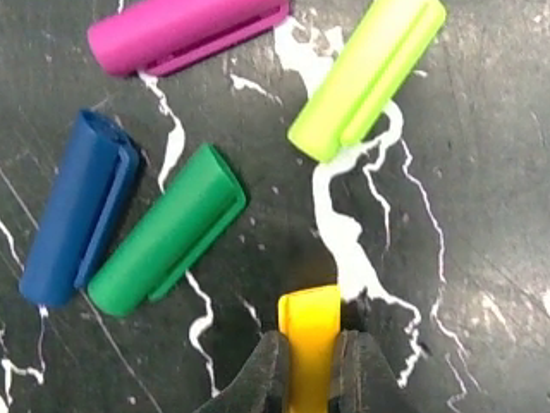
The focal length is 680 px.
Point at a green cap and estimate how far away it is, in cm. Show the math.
Pixel: (169, 253)
Endpoints: (101, 311), (231, 169)
Size in pixels = sqrt((231 - 101)^2 + (311 - 169)^2) = 193 px
Physical size ≈ 4.2 cm
Distance = focal length * physical size / size in pixels = 680 * 4.2 / 193 = 14.8 cm
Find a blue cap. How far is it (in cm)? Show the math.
Pixel: (81, 205)
Endpoints: (50, 307), (116, 122)
Size in pixels = sqrt((116 - 50)^2 + (307 - 122)^2) = 196 px
Physical size ≈ 4.2 cm
Distance = focal length * physical size / size in pixels = 680 * 4.2 / 196 = 14.6 cm
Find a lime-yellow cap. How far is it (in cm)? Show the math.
Pixel: (368, 59)
Endpoints: (342, 49), (399, 87)
Size in pixels = sqrt((399 - 342)^2 + (87 - 49)^2) = 69 px
Physical size ≈ 1.3 cm
Distance = focal length * physical size / size in pixels = 680 * 1.3 / 69 = 12.8 cm
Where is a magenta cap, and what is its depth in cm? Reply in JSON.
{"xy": [188, 9], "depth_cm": 12.9}
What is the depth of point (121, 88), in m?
0.143
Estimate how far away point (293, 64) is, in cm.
14.1
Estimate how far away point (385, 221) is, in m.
0.149
